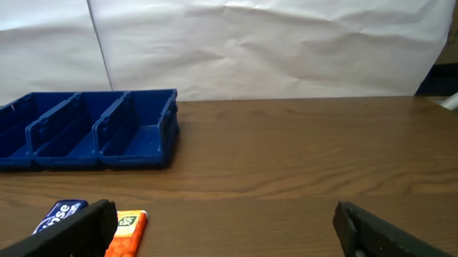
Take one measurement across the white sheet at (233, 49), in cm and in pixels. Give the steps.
Actual size ≈ 80.0 cm
Edge pixels: (103, 49), (440, 49)
Apparent size = 440 - 103 = 337 px
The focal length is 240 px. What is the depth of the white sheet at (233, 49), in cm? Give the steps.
Depth = focal length · actual size / apparent size = 240 · 80.0 / 337 = 57.0 cm
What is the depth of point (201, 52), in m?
0.544
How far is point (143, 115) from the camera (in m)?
0.484
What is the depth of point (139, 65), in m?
0.558
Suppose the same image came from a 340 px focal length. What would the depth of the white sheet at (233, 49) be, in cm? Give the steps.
Depth = focal length · actual size / apparent size = 340 · 80.0 / 337 = 80.7 cm
